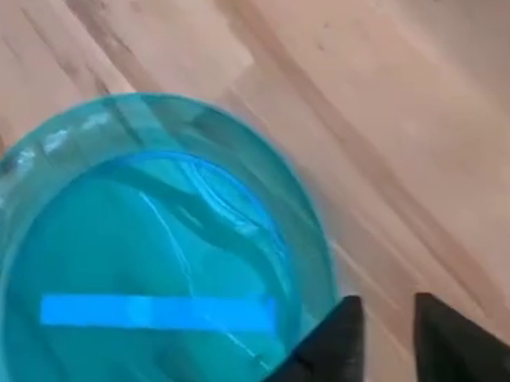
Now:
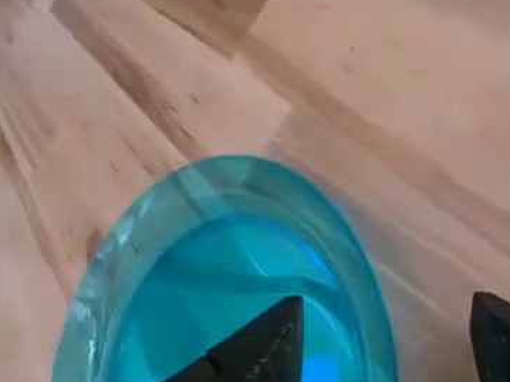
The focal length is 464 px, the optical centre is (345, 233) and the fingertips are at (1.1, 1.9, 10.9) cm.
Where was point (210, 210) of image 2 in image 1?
[151, 141]
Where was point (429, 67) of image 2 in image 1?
[395, 73]
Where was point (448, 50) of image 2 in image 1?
[413, 64]
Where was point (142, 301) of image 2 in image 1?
[60, 209]
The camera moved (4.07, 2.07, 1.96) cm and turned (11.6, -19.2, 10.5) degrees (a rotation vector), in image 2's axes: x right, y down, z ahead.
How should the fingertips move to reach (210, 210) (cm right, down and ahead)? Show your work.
In image 1: (151, 141)
Lens distortion: small
Without the rotation = (151, 141) rotated by (-11.6, 19.2, -10.5) degrees = (314, 260)
Shift in x = 314 - 210 = 104 px
Pixels from centre = 314 - 345 = -31 px
Depth = (focal length × move right - pixels from centre × move ahead) / shift = (464 × 4.07 - (-31) × 1.96) / 104 = (1888.48 - (-60.76)) / 104 = 1949.24 / 104 = 18.7 cm
Right of the camera = (x - centre x) × depth / focal length = (210 - 345) × 18.7 / 464 = -5.4 cm
Down from the camera = (y - centre y) × depth / focal length = (210 - 233) × 18.7 / 464 = -0.9 cm
Offset = (right, down, depth) - fingertips = (-5.4, -0.9, 18.7) - (1.1, 1.9, 10.9) = (-6.5, -2.8, 7.8) cm
Is that point where the fingertips would close? no
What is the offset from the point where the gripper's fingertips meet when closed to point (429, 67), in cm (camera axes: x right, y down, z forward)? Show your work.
In image 1: (395, 73)
Lens distortion: small
Without the rotation = (395, 73) rotated by (-11.6, 19.2, -10.5) degrees = (533, 143)
Shift in x = 533 - 429 = 104 px
Pixels from centre = 533 - 345 = 188 px
Depth = (focal length × move right - pixels from centre × move ahead) / shift = (464 × 4.07 - 188 × 1.96) / 104 = (1888.48 - 368.48) / 104 = 1520 / 104 = 14.6 cm
Right of the camera = (x - centre x) × depth / focal length = (429 - 345) × 14.6 / 464 = 2.6 cm
Down from the camera = (y - centre y) × depth / focal length = (67 - 233) × 14.6 / 464 = -5.2 cm
Offset = (right, down, depth) - fingertips = (2.6, -5.2, 14.6) - (1.1, 1.9, 10.9) = (1.5, -7.1, 3.7) cm
Is that point where the fingertips would close? no
